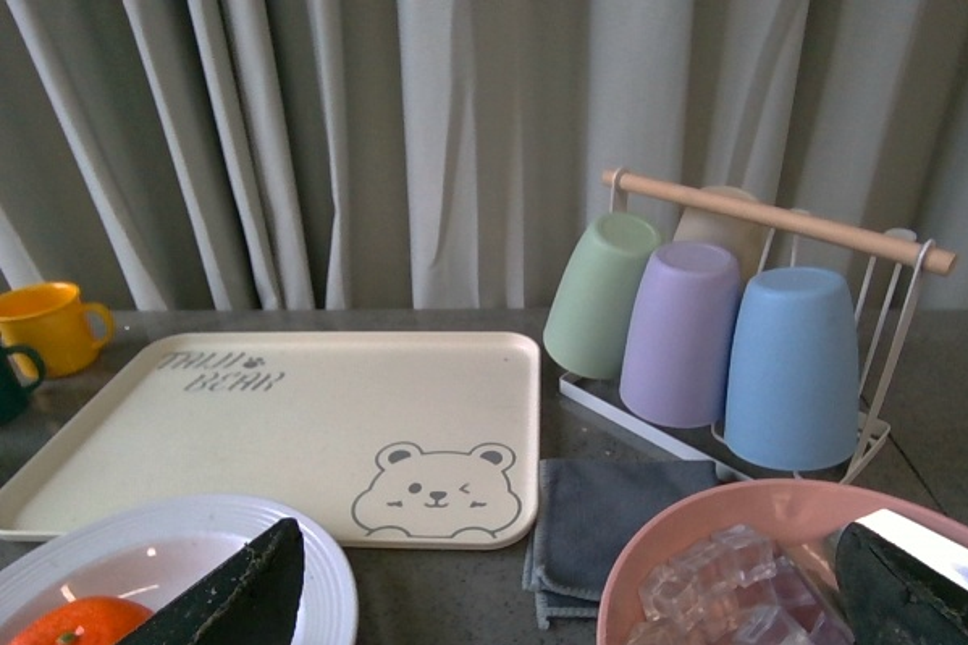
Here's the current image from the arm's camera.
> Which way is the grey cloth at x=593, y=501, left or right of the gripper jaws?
right
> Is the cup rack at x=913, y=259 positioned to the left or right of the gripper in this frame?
right
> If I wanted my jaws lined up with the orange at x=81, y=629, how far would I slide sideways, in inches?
left: 8.3
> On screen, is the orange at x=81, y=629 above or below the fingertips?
Below.
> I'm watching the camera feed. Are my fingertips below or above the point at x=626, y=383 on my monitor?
Below.
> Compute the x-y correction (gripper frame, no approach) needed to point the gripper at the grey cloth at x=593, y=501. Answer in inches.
right: 1.6 / down: 8.0
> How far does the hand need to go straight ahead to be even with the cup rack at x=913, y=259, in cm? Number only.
27.5
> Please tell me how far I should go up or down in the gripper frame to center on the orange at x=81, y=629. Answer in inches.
down: 6.8
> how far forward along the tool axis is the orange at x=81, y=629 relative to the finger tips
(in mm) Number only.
124
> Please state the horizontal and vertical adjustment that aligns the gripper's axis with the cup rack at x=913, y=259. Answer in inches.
right: 8.4 / down: 1.7
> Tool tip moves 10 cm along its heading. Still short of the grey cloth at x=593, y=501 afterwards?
Yep.
